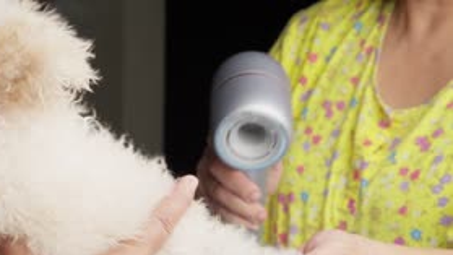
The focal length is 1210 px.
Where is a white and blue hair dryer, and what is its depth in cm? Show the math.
Pixel: (250, 114)
Edge pixels: (249, 51), (263, 202)
Size in pixels = √((263 - 249)² + (202 - 51)²) = 152 px
Physical size ≈ 14.0 cm
Distance = focal length × physical size / size in pixels = 1210 × 14.0 / 152 = 111.4 cm
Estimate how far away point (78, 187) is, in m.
0.980
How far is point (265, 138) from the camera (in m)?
1.112
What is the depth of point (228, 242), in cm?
102.9
